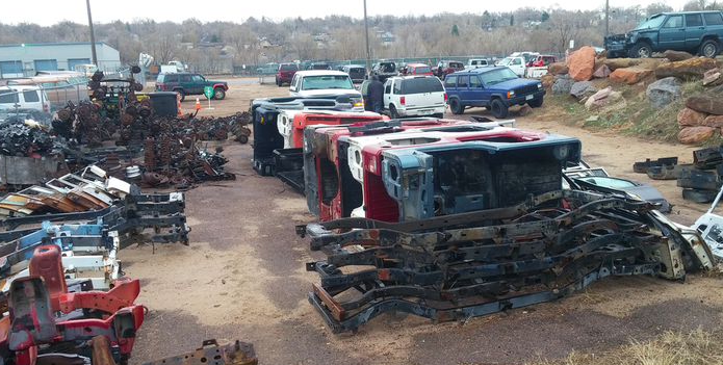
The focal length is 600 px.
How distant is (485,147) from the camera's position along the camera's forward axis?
559 centimetres

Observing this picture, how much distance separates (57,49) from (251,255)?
5805cm

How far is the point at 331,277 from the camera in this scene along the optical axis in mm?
5152

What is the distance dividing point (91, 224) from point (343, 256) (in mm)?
3387

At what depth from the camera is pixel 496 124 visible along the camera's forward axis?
25.3 ft

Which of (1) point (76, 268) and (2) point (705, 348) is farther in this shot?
(1) point (76, 268)

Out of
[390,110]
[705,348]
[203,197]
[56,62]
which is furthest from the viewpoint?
[56,62]

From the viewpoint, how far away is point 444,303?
5535mm

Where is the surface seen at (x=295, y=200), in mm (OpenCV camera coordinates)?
(-1174, 317, 10855)

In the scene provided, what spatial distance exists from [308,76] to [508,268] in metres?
13.7

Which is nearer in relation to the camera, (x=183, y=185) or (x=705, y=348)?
(x=705, y=348)

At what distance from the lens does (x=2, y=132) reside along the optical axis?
463 inches

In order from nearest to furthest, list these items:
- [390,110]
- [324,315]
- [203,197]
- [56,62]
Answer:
[324,315] → [203,197] → [390,110] → [56,62]

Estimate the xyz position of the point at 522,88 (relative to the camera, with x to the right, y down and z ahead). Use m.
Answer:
(5.86, -3.40, 21.83)

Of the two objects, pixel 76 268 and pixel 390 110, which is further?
pixel 390 110

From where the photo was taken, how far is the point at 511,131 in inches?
250

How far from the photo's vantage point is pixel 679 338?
180 inches

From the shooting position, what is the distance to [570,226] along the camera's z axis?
573cm

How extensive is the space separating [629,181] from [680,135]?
7.11 m

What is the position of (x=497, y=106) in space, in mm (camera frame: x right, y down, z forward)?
(4978, -2772, 21940)

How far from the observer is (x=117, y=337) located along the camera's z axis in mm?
3752

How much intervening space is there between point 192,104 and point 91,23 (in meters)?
6.43

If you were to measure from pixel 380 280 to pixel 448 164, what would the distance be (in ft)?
4.46
